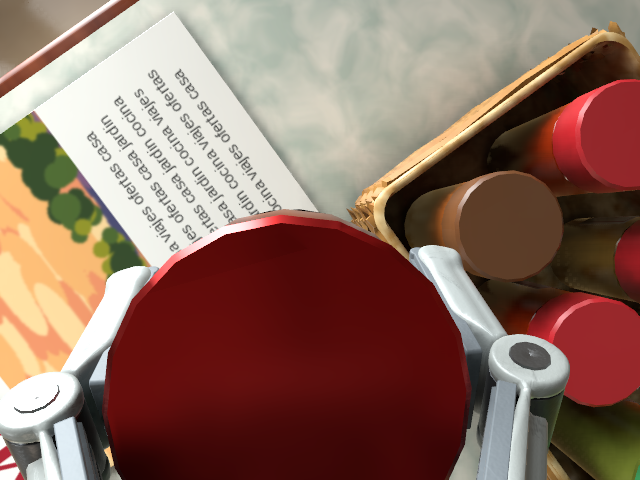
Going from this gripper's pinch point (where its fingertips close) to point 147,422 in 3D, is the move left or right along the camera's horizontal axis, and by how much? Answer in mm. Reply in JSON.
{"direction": "left", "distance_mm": 23}

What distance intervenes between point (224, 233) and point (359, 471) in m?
0.050

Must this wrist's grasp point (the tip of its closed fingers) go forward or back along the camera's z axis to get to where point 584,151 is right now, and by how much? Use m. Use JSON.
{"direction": "forward", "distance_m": 0.083}

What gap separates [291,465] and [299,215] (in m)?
0.052

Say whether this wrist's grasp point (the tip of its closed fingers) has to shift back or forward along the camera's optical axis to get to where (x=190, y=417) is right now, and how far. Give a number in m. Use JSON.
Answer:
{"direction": "back", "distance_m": 0.047}

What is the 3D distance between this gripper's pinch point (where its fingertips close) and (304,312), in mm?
47

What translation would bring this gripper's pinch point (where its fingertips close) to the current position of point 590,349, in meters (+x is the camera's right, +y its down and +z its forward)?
(0.130, 0.030, 0.086)

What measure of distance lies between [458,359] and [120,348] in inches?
2.40

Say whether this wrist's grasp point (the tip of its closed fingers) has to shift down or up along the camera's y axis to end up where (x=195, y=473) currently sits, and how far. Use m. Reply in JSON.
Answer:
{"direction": "down", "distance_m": 0.023}

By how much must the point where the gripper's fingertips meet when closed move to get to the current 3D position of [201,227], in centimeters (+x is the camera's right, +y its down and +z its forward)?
(-6.7, -2.7, 17.8)

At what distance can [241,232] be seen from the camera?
88 millimetres

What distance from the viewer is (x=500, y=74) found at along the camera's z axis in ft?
1.070

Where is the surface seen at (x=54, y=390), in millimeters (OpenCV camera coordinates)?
(-51, 29, 93)

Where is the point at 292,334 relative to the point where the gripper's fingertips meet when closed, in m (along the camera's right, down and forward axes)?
(0.003, -0.002, -0.046)

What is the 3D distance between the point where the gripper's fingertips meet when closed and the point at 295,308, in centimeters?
4.7

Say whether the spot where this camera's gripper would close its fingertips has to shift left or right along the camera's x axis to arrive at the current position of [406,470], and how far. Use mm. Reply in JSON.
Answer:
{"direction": "right", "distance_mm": 24}

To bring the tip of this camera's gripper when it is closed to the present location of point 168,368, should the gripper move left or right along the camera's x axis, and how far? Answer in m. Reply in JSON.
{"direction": "left", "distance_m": 0.019}

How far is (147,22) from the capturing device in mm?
313

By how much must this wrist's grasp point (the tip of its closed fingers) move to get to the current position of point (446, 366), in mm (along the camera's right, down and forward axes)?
(32, 4, -45)

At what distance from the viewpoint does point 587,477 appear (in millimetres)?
322
